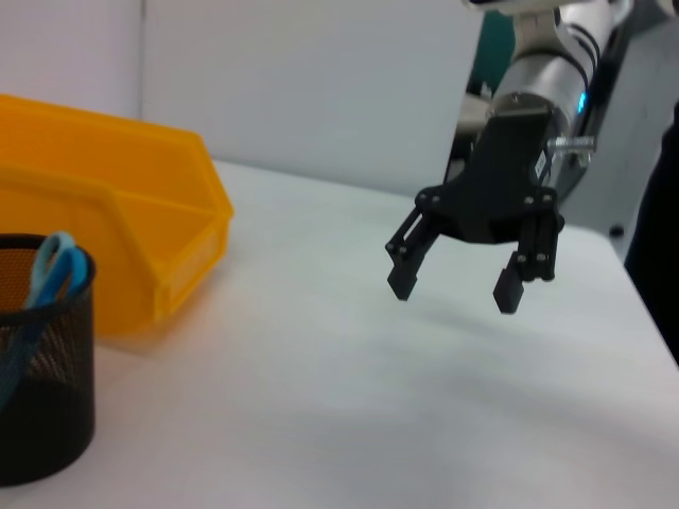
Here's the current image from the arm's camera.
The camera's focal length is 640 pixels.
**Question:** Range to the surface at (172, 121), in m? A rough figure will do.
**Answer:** 0.83 m

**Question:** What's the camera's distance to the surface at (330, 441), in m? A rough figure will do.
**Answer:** 0.39 m

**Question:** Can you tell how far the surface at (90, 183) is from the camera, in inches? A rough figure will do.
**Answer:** 15 in

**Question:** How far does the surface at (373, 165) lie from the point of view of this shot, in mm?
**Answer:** 813 mm

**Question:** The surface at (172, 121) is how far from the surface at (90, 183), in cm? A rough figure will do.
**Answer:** 46 cm

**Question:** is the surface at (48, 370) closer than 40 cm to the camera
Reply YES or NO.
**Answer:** YES

